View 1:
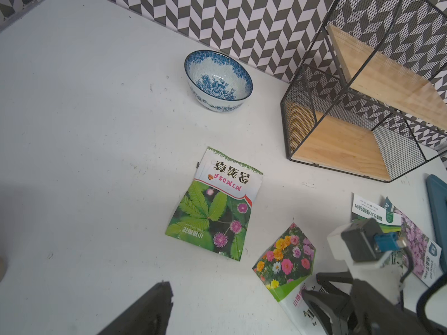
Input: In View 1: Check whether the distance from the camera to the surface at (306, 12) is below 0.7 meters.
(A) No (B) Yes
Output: B
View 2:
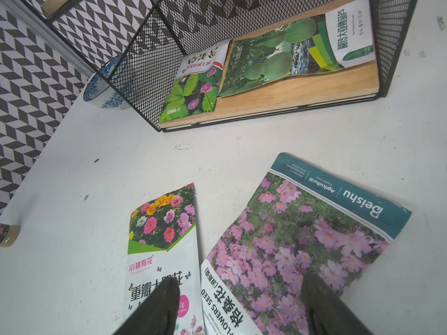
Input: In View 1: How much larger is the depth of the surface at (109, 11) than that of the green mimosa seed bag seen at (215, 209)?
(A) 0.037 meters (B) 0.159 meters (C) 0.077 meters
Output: B
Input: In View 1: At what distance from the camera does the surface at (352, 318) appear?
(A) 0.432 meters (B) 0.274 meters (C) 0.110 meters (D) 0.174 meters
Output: D
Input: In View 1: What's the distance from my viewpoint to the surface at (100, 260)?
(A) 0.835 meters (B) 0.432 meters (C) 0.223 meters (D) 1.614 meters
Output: C
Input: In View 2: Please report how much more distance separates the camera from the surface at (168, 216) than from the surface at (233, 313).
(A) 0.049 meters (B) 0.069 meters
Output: B
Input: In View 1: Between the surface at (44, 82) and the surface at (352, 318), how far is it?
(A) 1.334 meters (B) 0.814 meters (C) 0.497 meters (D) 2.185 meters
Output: C
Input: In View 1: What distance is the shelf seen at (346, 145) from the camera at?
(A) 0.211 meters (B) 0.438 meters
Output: B
